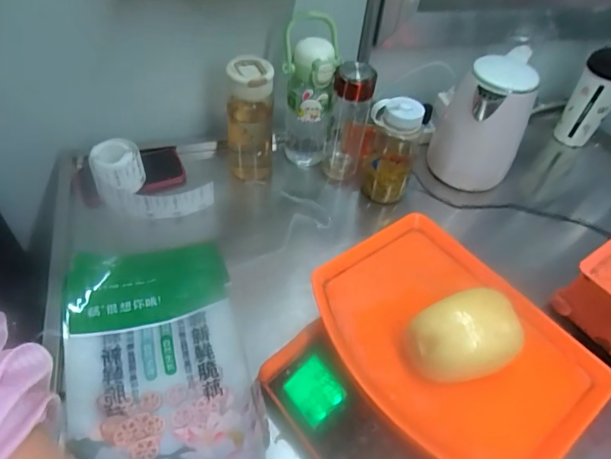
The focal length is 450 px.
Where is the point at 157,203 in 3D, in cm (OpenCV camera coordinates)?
(-22.8, -4.0, 68.5)

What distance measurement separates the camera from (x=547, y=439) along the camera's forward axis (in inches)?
16.22

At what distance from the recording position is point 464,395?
1.430 feet

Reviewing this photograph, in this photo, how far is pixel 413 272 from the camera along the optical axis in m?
0.537

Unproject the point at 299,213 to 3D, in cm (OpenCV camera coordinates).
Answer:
(-1.0, -2.7, 75.5)

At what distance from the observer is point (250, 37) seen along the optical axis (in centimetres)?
71.2

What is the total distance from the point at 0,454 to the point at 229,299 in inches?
13.49

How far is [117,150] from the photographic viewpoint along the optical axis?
27.99 inches

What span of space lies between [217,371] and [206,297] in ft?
0.361

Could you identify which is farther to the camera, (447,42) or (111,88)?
(447,42)

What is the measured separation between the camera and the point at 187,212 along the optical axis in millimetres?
723

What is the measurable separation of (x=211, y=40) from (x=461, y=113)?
42.0cm

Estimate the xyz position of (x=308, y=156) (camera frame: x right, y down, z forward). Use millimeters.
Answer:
(7, -137, 841)

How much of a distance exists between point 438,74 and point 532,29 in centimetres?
21.3

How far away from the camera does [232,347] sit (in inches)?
22.41

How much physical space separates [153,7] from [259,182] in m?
0.313

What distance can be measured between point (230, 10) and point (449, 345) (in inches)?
21.42

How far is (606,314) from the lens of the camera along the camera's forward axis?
1.926 ft

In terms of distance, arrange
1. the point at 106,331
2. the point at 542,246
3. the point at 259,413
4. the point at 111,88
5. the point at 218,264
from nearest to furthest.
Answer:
the point at 259,413
the point at 106,331
the point at 218,264
the point at 111,88
the point at 542,246

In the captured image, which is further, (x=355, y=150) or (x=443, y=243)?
(x=355, y=150)

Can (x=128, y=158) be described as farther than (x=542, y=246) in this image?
No

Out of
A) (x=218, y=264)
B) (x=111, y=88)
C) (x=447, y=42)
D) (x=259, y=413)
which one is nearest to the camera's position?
(x=259, y=413)

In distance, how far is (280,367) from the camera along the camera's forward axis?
51.6 cm
